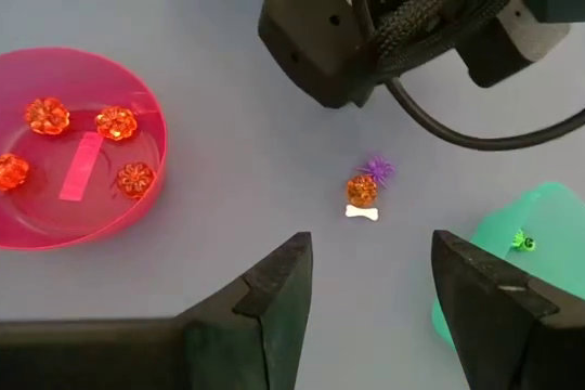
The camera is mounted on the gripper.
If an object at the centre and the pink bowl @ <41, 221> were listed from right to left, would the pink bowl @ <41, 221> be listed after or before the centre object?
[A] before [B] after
[B] after
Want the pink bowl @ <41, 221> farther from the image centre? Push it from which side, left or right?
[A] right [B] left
[A] right
